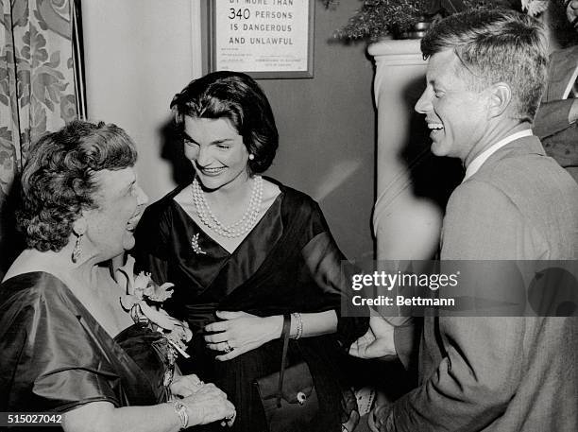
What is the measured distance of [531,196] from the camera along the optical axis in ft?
3.55

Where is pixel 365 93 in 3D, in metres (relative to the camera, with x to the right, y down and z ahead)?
(0.40, -0.65, 3.06)

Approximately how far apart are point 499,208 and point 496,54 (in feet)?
1.14

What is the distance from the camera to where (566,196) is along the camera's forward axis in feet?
3.75

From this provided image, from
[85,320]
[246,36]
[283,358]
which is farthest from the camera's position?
[246,36]

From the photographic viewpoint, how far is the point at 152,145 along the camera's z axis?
8.27 ft

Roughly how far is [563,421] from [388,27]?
2.00 m

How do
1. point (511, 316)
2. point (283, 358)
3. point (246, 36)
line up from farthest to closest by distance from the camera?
point (246, 36)
point (283, 358)
point (511, 316)

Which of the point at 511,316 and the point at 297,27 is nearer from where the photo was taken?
the point at 511,316

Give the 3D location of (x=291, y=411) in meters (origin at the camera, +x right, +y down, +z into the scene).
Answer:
(0.01, 0.57, 1.68)

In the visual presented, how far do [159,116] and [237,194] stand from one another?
81cm

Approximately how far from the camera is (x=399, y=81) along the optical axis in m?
2.76

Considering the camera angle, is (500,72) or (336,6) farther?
(336,6)

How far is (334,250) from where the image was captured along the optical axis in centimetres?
191

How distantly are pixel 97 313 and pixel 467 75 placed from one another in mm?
1044

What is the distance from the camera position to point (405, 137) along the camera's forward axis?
2.79 meters

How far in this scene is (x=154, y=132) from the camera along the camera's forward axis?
2.52 meters

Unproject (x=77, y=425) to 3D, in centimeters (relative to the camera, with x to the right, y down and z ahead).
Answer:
(-45, 45, 123)

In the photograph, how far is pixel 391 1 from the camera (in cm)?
241

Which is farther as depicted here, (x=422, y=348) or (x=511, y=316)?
(x=422, y=348)

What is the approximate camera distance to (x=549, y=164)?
116cm

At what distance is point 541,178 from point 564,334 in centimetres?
33

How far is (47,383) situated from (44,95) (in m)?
1.14
